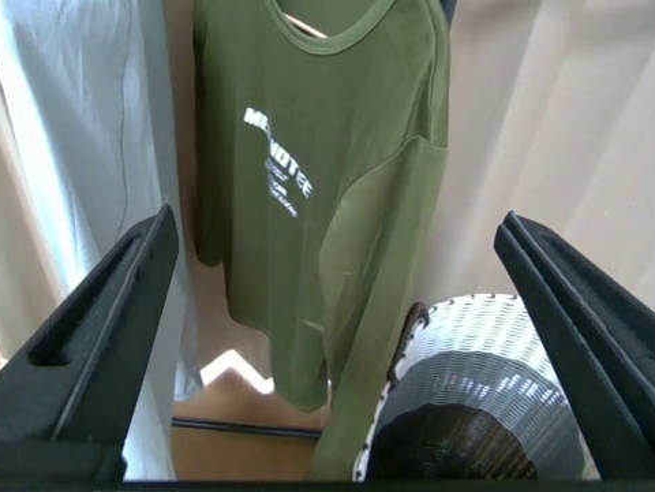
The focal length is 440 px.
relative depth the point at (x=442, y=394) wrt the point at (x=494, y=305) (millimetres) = 135
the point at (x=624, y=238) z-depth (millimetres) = 847
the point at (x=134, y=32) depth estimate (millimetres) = 426
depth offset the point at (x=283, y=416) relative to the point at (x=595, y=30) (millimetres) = 360
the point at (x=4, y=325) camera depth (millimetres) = 1021
